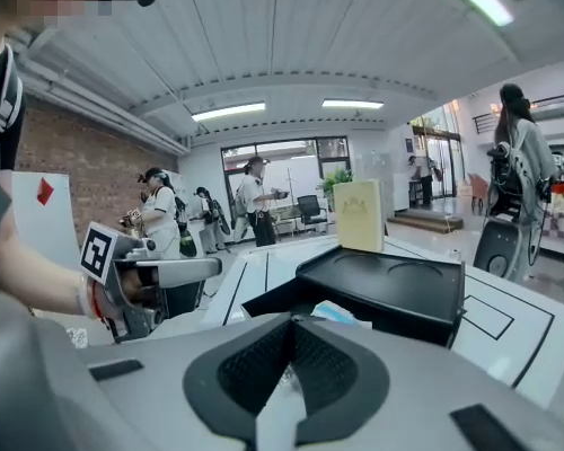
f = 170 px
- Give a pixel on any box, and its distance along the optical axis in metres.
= (404, 280), 0.20 m
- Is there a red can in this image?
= no
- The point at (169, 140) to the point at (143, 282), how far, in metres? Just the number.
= 4.04
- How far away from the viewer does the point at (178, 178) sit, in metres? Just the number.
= 3.60
